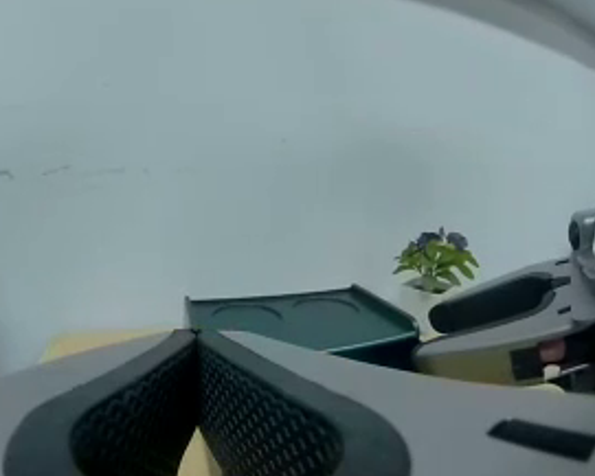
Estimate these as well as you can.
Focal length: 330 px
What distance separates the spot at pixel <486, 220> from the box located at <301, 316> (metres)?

A straight line from the spot at pixel <486, 220> to the box located at <301, 316> would be 0.583 metres long.

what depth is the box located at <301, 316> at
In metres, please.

The depth of the box located at <301, 316> is 0.423 metres.

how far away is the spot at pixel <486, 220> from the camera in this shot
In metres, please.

Along the camera's viewing axis, the spot at pixel <486, 220> is 0.787 metres out.

